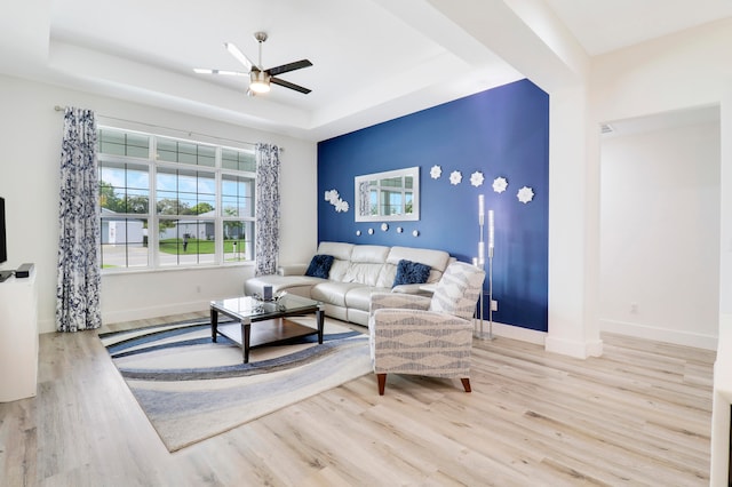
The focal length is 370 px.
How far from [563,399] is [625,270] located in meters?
2.77

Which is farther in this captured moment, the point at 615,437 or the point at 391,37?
the point at 391,37

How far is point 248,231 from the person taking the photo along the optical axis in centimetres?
621

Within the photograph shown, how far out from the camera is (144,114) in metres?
4.96

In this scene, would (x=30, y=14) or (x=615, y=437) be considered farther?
(x=30, y=14)

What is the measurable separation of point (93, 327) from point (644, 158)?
700 centimetres

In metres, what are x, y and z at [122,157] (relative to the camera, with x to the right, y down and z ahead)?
(-3.24, -1.15, 4.93)

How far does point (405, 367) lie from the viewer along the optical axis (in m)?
2.81

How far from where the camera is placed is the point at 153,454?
203cm

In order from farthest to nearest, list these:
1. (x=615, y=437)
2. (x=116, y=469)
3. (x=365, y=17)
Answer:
(x=365, y=17)
(x=615, y=437)
(x=116, y=469)

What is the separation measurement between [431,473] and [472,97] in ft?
13.5

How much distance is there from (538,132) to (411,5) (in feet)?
6.78

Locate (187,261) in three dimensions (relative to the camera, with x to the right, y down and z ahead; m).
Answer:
(-2.71, 0.27, 5.58)

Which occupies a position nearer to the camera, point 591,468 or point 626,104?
point 591,468

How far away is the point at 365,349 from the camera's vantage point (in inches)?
149

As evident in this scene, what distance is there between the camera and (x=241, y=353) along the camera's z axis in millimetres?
3600

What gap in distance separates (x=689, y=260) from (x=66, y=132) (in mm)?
7292

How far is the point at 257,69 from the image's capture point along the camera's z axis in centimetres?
350

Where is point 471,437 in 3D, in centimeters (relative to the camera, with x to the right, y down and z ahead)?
(63, 116, 221)

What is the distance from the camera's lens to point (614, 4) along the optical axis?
9.34 ft

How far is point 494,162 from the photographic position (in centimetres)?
439

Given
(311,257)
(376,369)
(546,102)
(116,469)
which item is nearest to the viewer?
(116,469)

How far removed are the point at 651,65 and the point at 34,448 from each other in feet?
17.5
